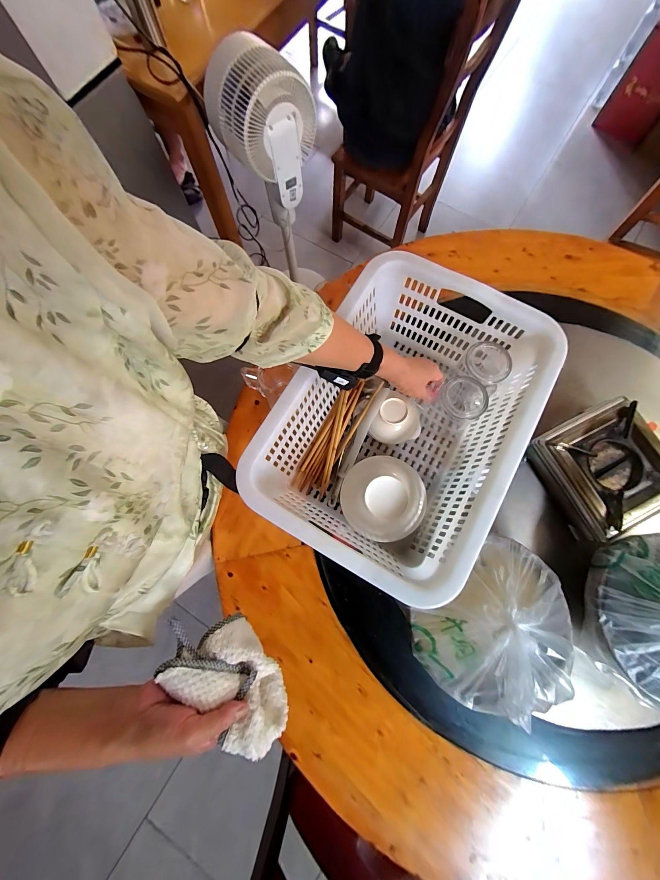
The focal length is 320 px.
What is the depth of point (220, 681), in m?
0.323
